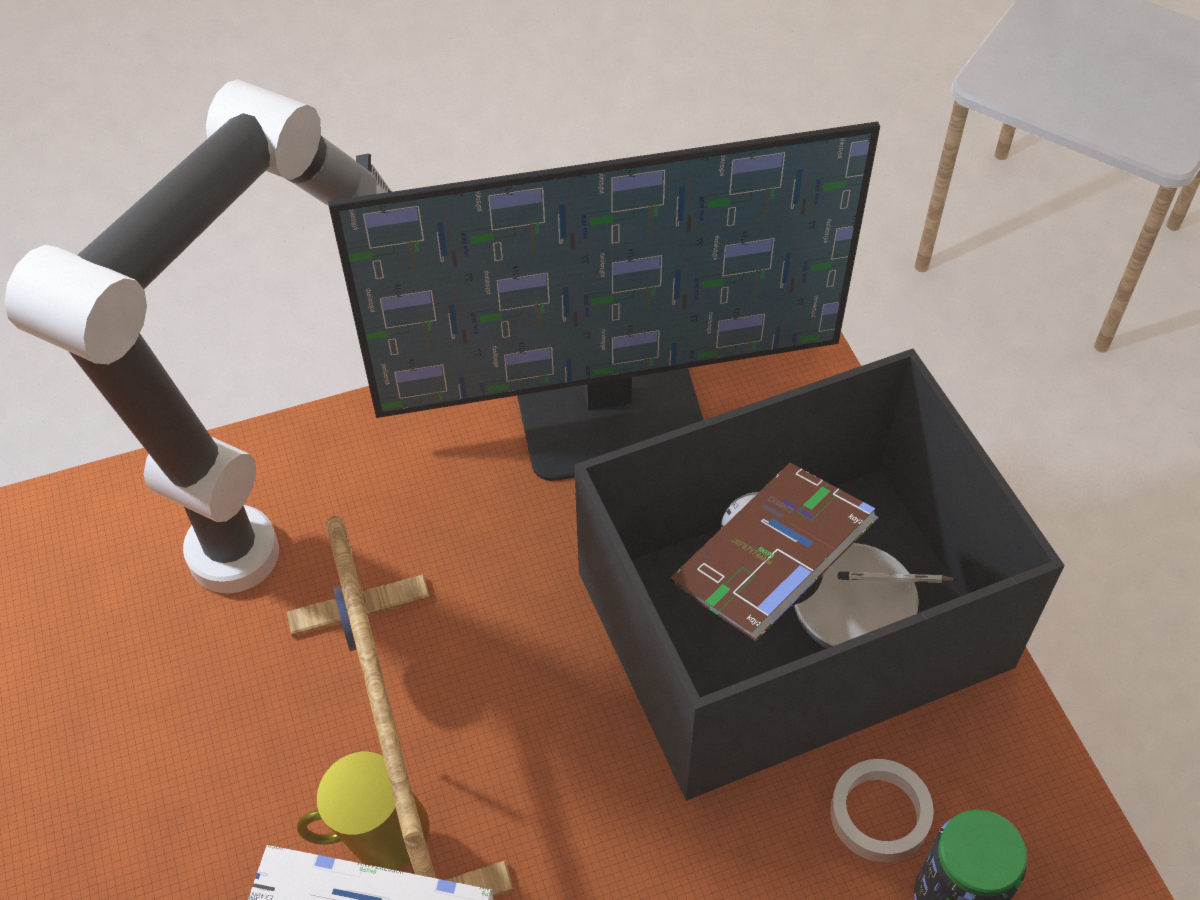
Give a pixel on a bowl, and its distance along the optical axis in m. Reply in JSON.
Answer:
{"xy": [857, 598], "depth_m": 1.667}

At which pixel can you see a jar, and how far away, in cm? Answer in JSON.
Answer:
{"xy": [973, 860], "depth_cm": 135.6}

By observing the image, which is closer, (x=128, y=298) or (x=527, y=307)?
(x=128, y=298)

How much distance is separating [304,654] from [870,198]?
1826 millimetres

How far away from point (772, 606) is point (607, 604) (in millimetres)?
231

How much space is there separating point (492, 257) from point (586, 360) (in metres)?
0.221

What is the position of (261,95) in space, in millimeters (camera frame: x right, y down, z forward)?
(-345, -361, 1494)

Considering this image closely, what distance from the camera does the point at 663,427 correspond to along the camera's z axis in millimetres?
1806

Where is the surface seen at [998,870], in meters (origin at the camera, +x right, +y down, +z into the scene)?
(0.367, 0.387, 1.350)

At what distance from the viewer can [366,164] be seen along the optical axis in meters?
1.696

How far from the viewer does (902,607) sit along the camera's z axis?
1.637 m

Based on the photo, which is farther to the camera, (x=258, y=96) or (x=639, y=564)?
(x=639, y=564)

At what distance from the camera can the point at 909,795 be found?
1.534 m

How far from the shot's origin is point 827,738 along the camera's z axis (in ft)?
5.115

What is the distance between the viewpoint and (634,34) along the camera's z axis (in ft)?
11.012

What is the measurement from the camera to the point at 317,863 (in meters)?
1.187

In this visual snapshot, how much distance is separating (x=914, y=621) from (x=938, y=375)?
1438 mm

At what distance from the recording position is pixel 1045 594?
1484mm

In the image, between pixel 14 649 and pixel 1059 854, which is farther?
pixel 14 649
